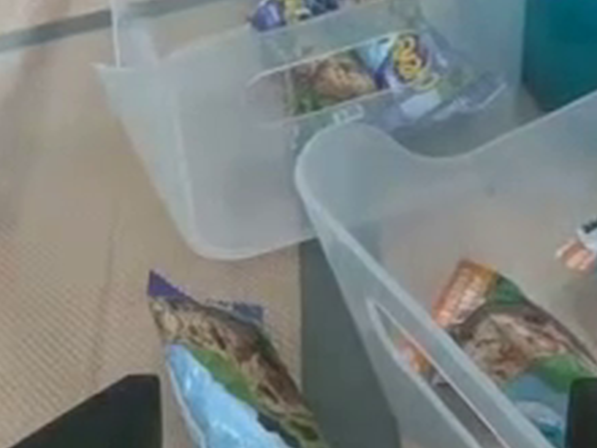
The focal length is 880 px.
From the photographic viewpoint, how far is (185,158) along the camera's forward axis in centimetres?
27.5

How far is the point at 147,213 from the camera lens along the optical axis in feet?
1.118

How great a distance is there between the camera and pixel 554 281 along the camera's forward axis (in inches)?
10.40

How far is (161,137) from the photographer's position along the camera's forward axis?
0.274 m

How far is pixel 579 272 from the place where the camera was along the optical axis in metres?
0.264

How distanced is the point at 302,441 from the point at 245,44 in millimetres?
111

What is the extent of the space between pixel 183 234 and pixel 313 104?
0.240 ft

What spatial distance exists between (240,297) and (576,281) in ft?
0.346

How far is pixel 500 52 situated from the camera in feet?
0.928

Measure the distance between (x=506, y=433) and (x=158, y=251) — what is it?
0.196m

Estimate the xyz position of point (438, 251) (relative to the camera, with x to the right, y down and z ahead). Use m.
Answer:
(0.040, 0.008, 0.257)

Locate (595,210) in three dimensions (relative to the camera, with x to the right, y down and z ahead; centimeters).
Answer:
(9.2, -0.4, 27.6)

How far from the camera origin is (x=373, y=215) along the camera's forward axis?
0.222m

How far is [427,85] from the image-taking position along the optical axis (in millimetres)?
277

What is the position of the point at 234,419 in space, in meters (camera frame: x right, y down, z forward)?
(-0.016, 0.048, 0.216)

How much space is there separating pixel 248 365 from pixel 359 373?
0.119 feet

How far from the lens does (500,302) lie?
0.228m
